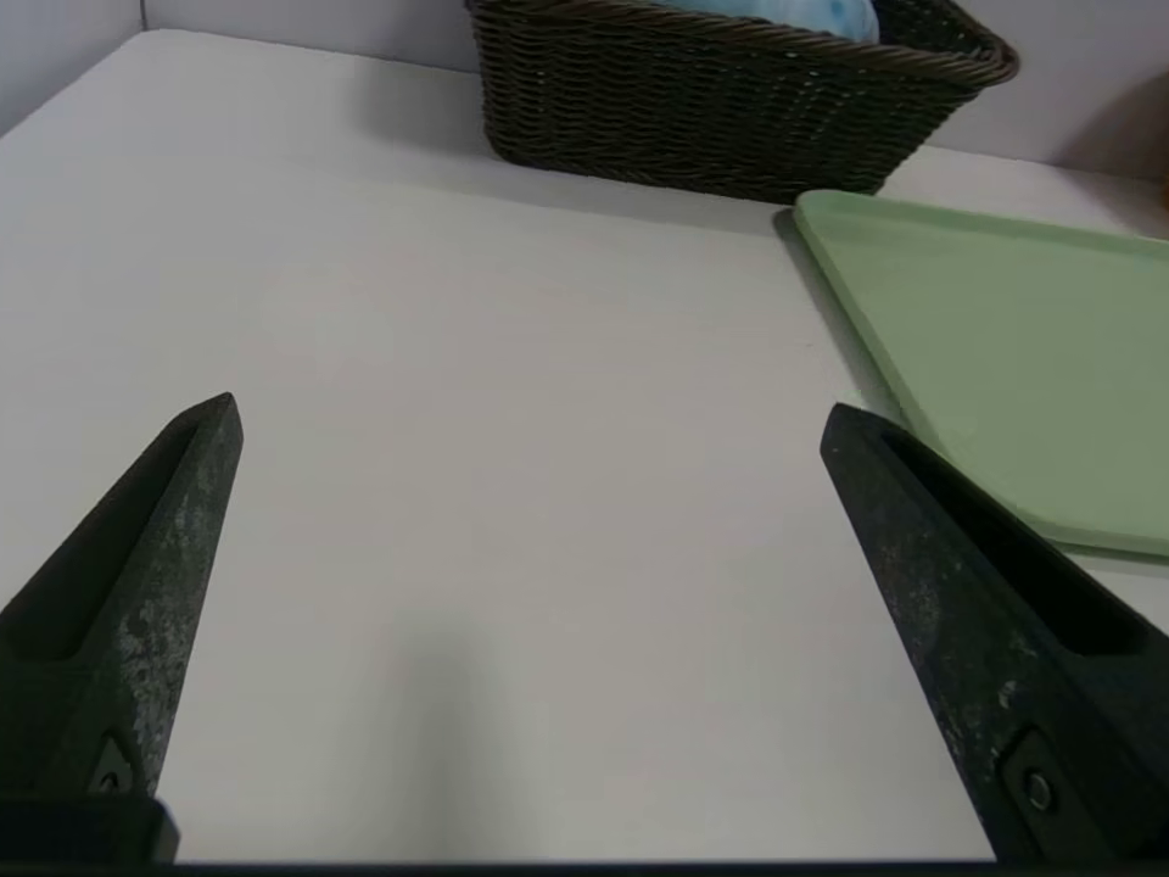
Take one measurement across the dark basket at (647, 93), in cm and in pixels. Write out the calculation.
True span ≈ 25.1 cm
Opposite edges: (484, 101), (967, 101)
Span in the image = 967 − 484 = 483 px
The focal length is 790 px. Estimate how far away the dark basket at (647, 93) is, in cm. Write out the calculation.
Distance from the camera = focal length × true span / span in the image = 790 × 25.1 / 483 = 41.1 cm
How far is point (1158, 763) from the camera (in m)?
0.064
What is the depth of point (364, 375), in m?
0.293
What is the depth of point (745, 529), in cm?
25.7
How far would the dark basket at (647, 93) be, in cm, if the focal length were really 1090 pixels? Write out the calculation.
Distance from the camera = focal length × true span / span in the image = 1090 × 25.1 / 483 = 56.6 cm
